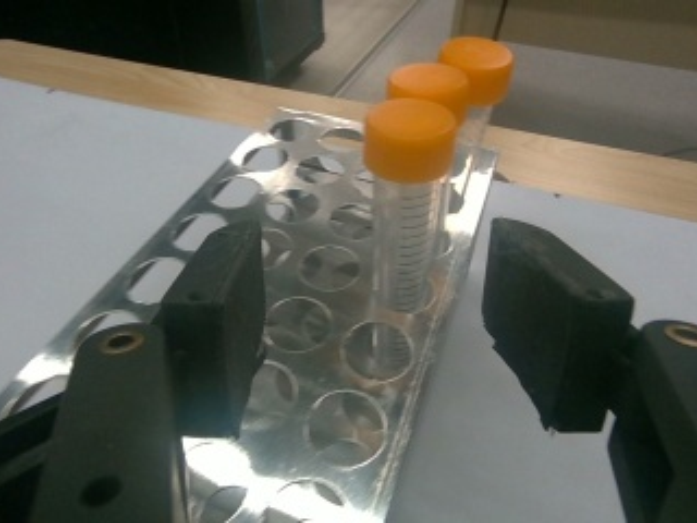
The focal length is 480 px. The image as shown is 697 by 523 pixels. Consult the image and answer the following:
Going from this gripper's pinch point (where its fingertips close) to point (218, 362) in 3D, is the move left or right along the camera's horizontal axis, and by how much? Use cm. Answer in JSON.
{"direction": "left", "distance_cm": 2.8}

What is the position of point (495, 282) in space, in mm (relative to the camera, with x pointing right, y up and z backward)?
(30, -4, -98)

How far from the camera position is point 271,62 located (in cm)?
158.2

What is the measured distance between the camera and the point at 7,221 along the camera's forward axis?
0.903 feet

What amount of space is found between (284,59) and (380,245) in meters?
1.72

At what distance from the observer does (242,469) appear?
10.5 centimetres

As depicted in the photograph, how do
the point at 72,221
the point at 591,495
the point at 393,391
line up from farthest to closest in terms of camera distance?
the point at 72,221
the point at 591,495
the point at 393,391

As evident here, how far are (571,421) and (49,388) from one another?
0.12 m

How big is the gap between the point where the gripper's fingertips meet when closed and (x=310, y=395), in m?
0.03

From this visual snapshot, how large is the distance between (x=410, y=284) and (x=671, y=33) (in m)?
1.36

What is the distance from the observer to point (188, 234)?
16.6 centimetres

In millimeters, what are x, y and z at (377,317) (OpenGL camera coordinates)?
(8, -16, -134)

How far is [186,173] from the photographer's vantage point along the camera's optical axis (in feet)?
1.01

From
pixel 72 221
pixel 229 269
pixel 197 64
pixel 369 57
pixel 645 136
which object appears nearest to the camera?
pixel 229 269

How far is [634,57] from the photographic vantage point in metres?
1.19

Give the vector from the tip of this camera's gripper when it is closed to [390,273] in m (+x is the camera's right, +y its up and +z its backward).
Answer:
(0.005, 0.003, -0.022)

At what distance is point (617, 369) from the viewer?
0.07 m

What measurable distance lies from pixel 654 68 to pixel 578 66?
1.018 feet

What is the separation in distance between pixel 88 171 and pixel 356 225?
23.3cm

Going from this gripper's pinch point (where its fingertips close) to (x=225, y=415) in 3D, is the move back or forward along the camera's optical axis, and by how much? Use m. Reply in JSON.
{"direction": "back", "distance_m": 0.035}

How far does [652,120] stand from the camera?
166.8 centimetres

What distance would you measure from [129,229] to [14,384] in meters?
0.17

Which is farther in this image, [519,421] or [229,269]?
[519,421]

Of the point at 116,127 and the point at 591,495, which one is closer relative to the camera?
the point at 591,495

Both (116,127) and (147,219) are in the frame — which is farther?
(116,127)

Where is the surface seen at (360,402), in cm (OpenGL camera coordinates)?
(0.3, -3.4, -11.6)

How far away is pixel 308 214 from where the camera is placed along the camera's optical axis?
0.17 m
